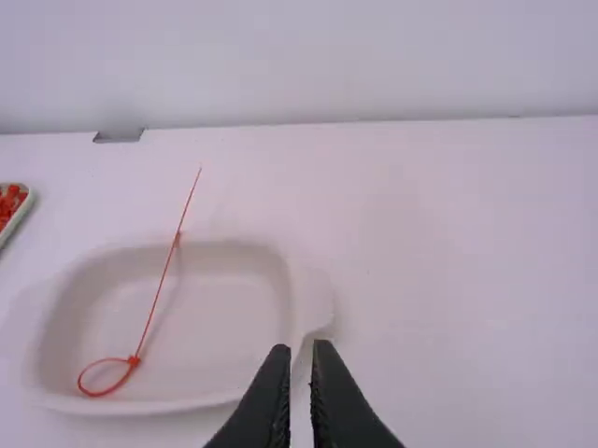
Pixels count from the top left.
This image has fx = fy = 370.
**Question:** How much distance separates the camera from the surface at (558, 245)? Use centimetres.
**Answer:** 35.9 centimetres

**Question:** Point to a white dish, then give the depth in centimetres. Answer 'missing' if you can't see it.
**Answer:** (281, 289), 30.8 centimetres

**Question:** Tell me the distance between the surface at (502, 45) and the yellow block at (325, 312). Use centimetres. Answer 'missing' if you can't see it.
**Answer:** missing

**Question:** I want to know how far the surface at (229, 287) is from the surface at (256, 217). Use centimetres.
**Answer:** 9.5 centimetres

